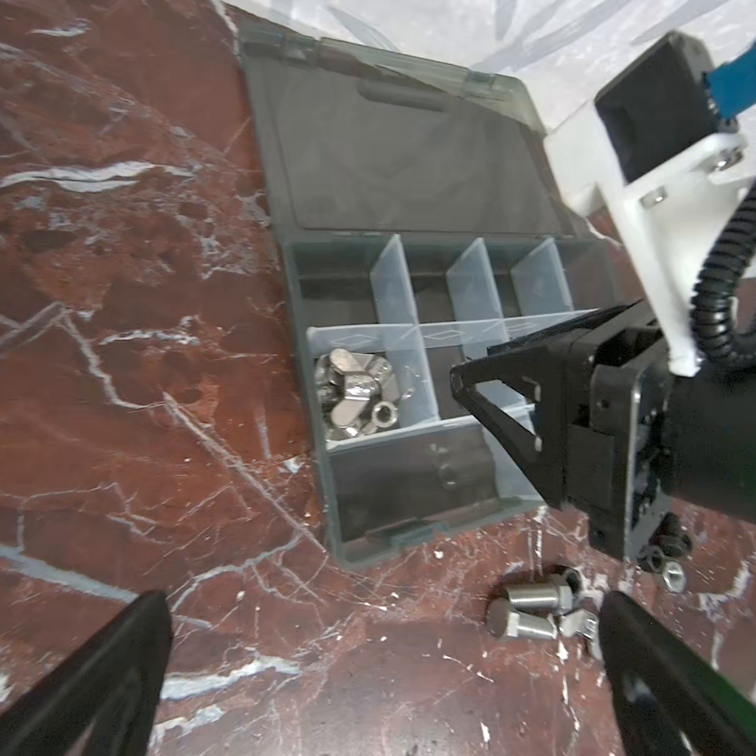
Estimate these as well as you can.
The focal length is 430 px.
Operator: Gripper needs to go left or right to reach the dark grey plastic organizer case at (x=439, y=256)?
Robot: Right
Operator: how far left or right do the fingers have to go to be in line with the bolt at (x=511, y=623)
Robot: 8.7 centimeters to the right
Operator: Say the depth of the bolt at (x=511, y=623).
Robot: 29.5 centimeters
